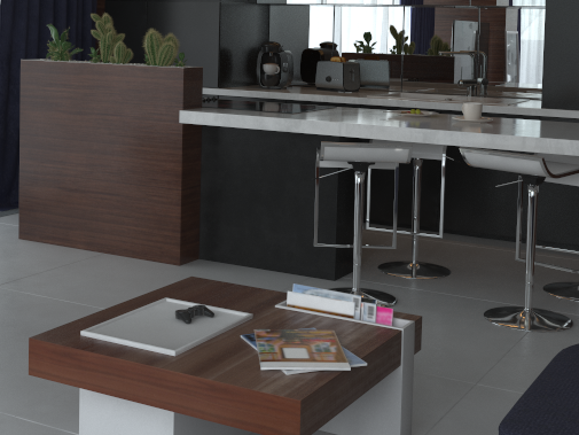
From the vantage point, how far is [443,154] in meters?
4.72

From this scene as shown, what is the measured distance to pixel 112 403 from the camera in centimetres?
273

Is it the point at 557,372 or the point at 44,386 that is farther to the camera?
the point at 44,386

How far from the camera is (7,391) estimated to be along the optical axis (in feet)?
10.7

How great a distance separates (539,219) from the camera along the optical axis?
5687 mm

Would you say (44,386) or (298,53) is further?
(298,53)

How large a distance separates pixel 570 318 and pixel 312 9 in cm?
323

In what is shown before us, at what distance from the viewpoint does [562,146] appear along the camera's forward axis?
4024 millimetres

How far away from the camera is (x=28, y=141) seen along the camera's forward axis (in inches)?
209

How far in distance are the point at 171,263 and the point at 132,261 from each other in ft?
0.67

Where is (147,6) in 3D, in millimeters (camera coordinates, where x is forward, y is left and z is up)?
(6645, 952, 1408)

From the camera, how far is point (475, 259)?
5.34 metres

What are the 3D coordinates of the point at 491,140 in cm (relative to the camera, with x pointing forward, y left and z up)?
(415, -81, 31)

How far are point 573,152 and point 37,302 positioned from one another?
2.26 meters

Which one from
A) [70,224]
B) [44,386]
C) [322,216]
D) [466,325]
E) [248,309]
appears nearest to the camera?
[248,309]

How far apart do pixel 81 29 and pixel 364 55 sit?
1909 mm

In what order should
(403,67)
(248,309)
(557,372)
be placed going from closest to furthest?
(557,372)
(248,309)
(403,67)

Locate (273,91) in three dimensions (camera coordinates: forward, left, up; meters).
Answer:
(6.36, 0.10, 0.79)

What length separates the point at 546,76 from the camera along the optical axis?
18.2 feet

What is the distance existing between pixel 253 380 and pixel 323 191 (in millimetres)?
2356

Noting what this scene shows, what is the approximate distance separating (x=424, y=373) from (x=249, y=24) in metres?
3.70

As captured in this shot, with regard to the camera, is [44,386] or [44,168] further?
[44,168]

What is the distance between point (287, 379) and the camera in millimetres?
2483
